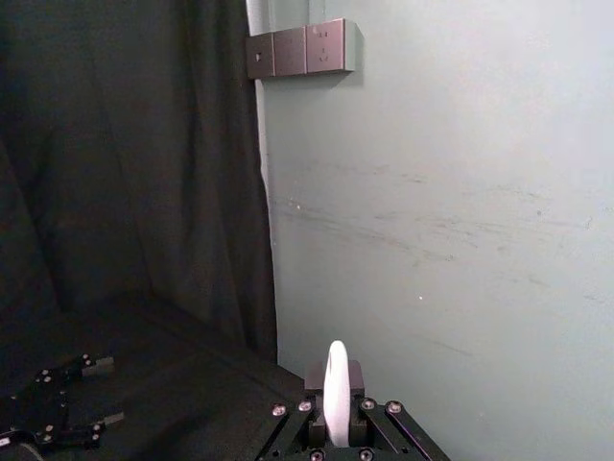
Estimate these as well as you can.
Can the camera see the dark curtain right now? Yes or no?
Yes
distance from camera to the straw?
This photo doesn't show any straw.
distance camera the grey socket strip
It's 0.754 metres away.
